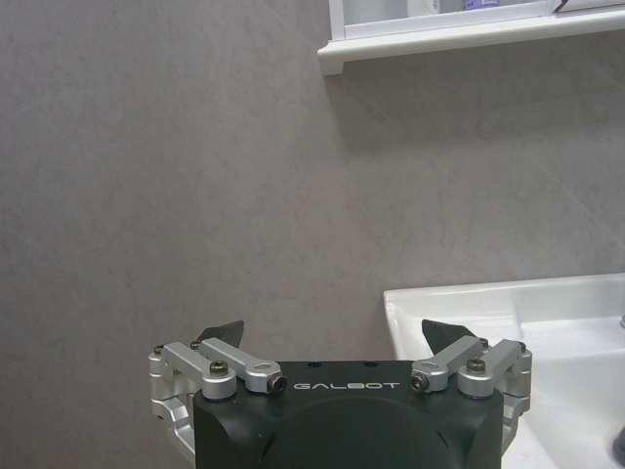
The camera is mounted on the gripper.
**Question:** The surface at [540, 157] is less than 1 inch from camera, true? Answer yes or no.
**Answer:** No.

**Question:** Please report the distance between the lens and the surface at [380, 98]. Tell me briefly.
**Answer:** Estimated at 3.2 inches.

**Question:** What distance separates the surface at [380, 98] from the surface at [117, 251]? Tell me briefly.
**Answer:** Close to 2.8 inches.

